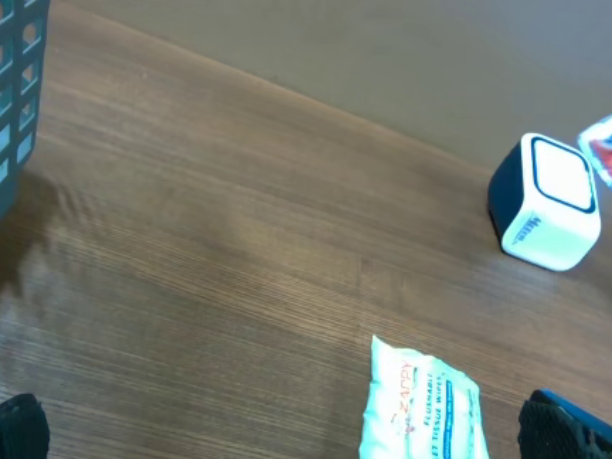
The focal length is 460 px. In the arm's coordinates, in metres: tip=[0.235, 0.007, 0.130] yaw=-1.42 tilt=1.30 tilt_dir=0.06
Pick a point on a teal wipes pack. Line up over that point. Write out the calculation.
Teal wipes pack: at (424, 458)
Going straight down, the gripper lands: below the image
Error right in the image ≈ 0.118 m
Error up in the image ≈ 0.057 m
Image right, in the arm's axes = (cos(yaw), sin(yaw)) = (cos(-1.42), sin(-1.42)) = (0.150, -0.989)
Image up, in the arm's axes = (-sin(yaw), cos(yaw)) = (0.989, 0.150)
Move = error right × image right + error up × image up = 0.118 × (0.150, -0.989) + 0.057 × (0.989, 0.150) = (0.074, -0.108) m
Target = tip + move = (0.235, 0.007) + (0.074, -0.108) = (0.309, -0.101) m
Length of the move = √(0.074² + (-0.108)²) = 0.131 m
Lined up already (within 0.02 m)? 0.131 ≥ 0.02, so no
